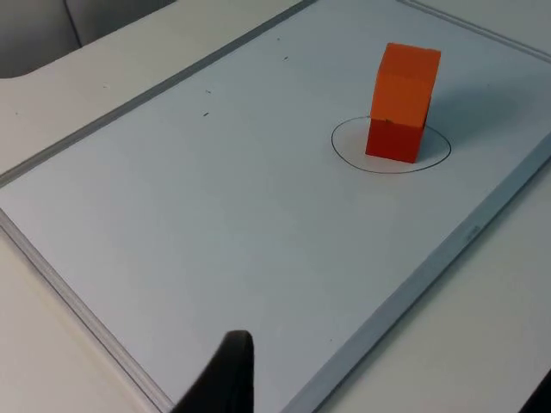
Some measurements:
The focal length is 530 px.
Q: Estimate how far the whiteboard seen at [207, 215] lies from the circle seen at [349, 137] in the physical scene. Round it.
A: 18 cm.
Q: How wide is the orange cube seen at [406, 75] where the fingers would close on it? Round it.
A: 5 cm.
Q: Which lies at the greater depth: the orange cube seen at [406, 75] or the circle seen at [349, 137]?
A: The circle.
